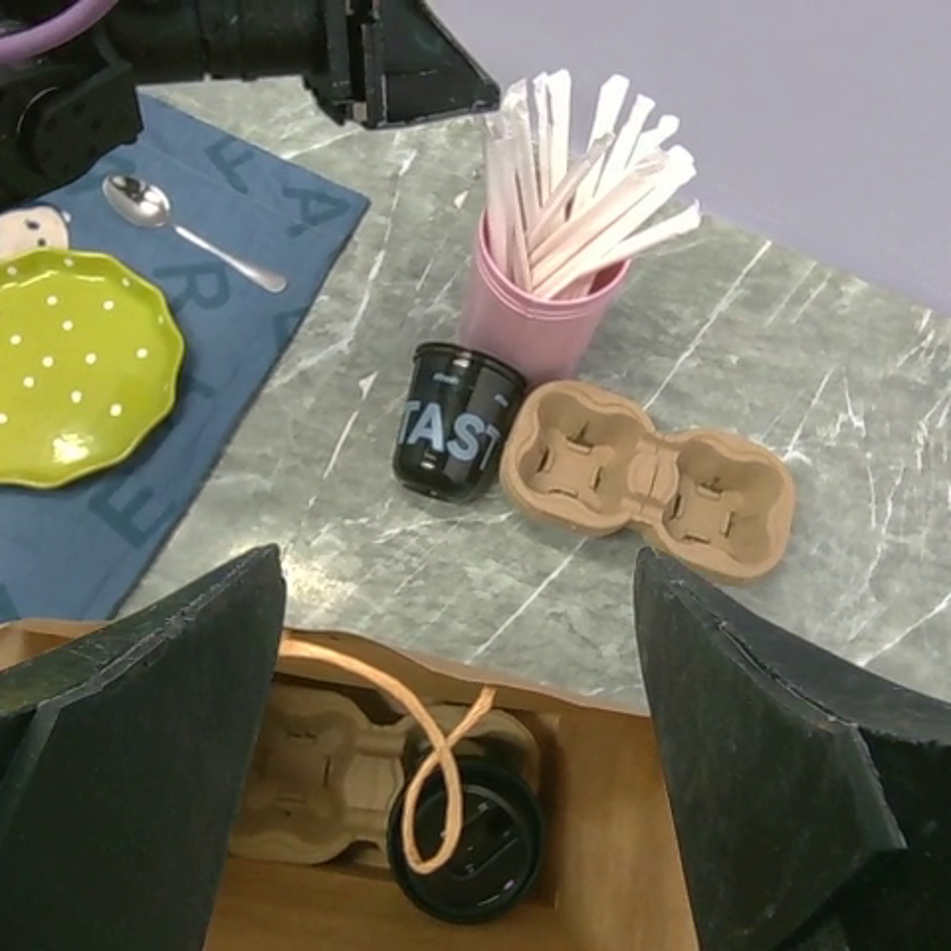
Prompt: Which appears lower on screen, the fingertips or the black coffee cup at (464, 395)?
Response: the fingertips

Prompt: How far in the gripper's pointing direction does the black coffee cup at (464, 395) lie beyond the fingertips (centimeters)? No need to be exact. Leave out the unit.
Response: 31

